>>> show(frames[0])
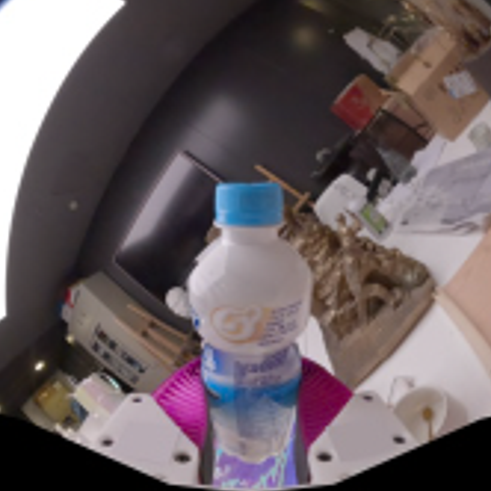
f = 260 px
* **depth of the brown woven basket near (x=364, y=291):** 42.9 centimetres.
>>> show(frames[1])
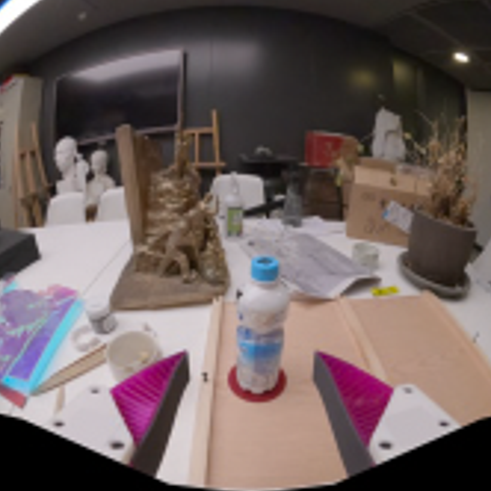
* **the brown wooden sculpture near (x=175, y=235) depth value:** 54.3 centimetres.
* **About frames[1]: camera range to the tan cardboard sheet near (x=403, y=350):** 38.7 centimetres.
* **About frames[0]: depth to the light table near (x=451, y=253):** 38.3 centimetres.
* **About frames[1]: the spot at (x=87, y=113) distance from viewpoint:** 225.6 centimetres.
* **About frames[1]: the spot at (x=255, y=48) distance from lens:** 213.1 centimetres.
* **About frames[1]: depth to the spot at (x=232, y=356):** 40.1 centimetres.
